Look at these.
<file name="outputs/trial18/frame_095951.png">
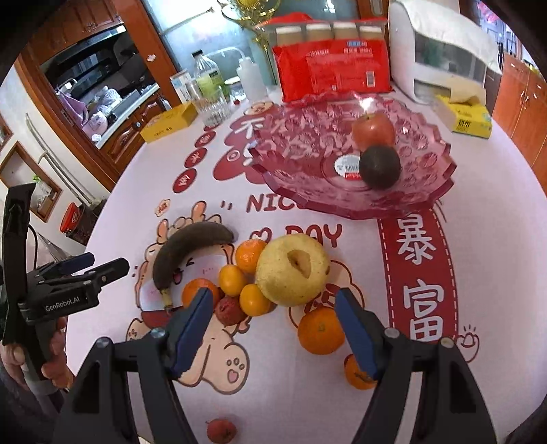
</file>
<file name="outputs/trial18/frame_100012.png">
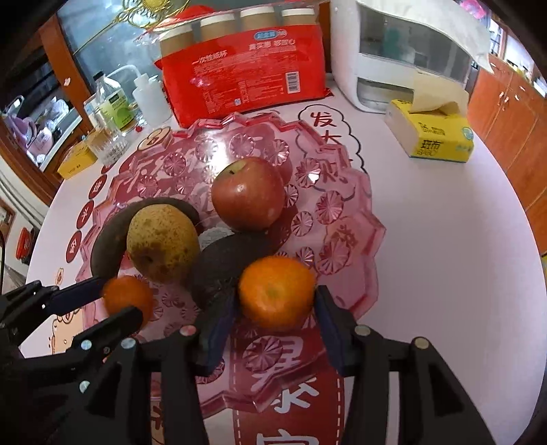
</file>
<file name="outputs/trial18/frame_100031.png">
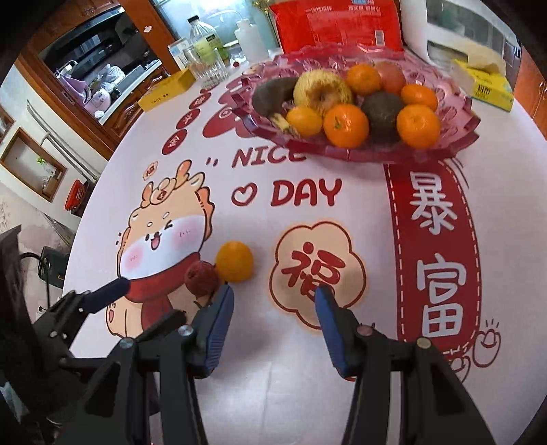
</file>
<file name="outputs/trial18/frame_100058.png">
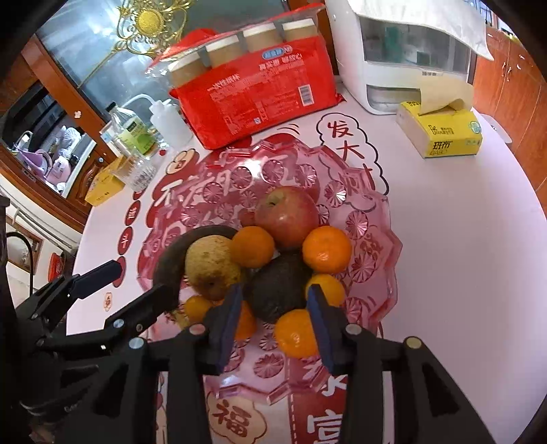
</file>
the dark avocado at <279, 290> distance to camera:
175 mm
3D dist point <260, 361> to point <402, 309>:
155 mm
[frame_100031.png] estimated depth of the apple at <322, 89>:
168 mm
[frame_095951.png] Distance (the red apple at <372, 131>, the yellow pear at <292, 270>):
225 mm
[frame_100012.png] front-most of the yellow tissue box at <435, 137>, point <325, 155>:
point <325, 155>
